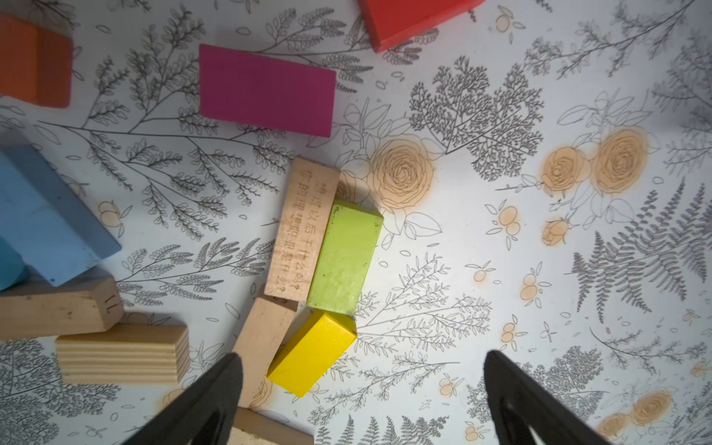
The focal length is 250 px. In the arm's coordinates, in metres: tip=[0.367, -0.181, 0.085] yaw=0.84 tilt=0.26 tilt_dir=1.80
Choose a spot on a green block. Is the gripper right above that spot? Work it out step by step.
Green block: at (345, 255)
Spot straight below the gripper: (346, 287)
Offset right in the picture ≈ 0.000 m
Offset up in the picture ≈ 0.019 m
Picture right, in the arm's axes = (cos(yaw), sin(yaw)) = (cos(0.84), sin(0.84)) = (0.667, 0.745)
Picture up, in the arm's axes = (-sin(yaw), cos(yaw)) = (-0.745, 0.667)
Move = offset right × picture right + offset up × picture up = 0.000 × (0.667, 0.745) + 0.019 × (-0.745, 0.667) = (-0.014, 0.013) m
New position = tip + move = (0.367, -0.181) + (-0.014, 0.013) = (0.353, -0.168) m
Distance to move = √((-0.014)² + 0.013²) = 0.019 m
Lined up (within 0.02 m)? 0.019 < 0.02, so yes
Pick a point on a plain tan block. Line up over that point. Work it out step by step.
Plain tan block: at (264, 338)
Spot straight below the gripper: (346, 287)
Offset right in the picture ≈ -0.050 m
Offset up in the picture ≈ -0.030 m
Picture right, in the arm's axes = (cos(yaw), sin(yaw)) = (cos(0.84), sin(0.84)) = (0.667, 0.745)
Picture up, in the arm's axes = (-sin(yaw), cos(yaw)) = (-0.745, 0.667)
Move = offset right × picture right + offset up × picture up = -0.050 × (0.667, 0.745) + (-0.030) × (-0.745, 0.667) = (-0.011, -0.057) m
New position = tip + move = (0.367, -0.181) + (-0.011, -0.057) = (0.356, -0.238) m
Distance to move = √((-0.011)² + (-0.057)²) = 0.058 m
Lined up before the move (within 0.02 m)? 0.058 ≥ 0.02, so no
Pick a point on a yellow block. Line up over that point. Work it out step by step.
Yellow block: at (312, 353)
Spot straight below the gripper: (346, 287)
Offset right in the picture ≈ -0.022 m
Offset up in the picture ≈ -0.043 m
Picture right, in the arm's axes = (cos(yaw), sin(yaw)) = (cos(0.84), sin(0.84)) = (0.667, 0.745)
Picture up, in the arm's axes = (-sin(yaw), cos(yaw)) = (-0.745, 0.667)
Move = offset right × picture right + offset up × picture up = -0.022 × (0.667, 0.745) + (-0.043) × (-0.745, 0.667) = (0.017, -0.045) m
New position = tip + move = (0.367, -0.181) + (0.017, -0.045) = (0.384, -0.226) m
Distance to move = √(0.017² + (-0.045)²) = 0.048 m
Lined up before the move (within 0.02 m)? 0.048 ≥ 0.02, so no
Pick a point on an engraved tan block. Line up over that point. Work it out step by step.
Engraved tan block: at (297, 231)
Spot straight below the gripper: (346, 287)
Offset right in the picture ≈ -0.026 m
Offset up in the picture ≈ 0.033 m
Picture right, in the arm's axes = (cos(yaw), sin(yaw)) = (cos(0.84), sin(0.84)) = (0.667, 0.745)
Picture up, in the arm's axes = (-sin(yaw), cos(yaw)) = (-0.745, 0.667)
Move = offset right × picture right + offset up × picture up = -0.026 × (0.667, 0.745) + 0.033 × (-0.745, 0.667) = (-0.042, 0.003) m
New position = tip + move = (0.367, -0.181) + (-0.042, 0.003) = (0.325, -0.178) m
Distance to move = √((-0.042)² + 0.003²) = 0.042 m
Lined up before the move (within 0.02 m)? 0.042 ≥ 0.02, so no
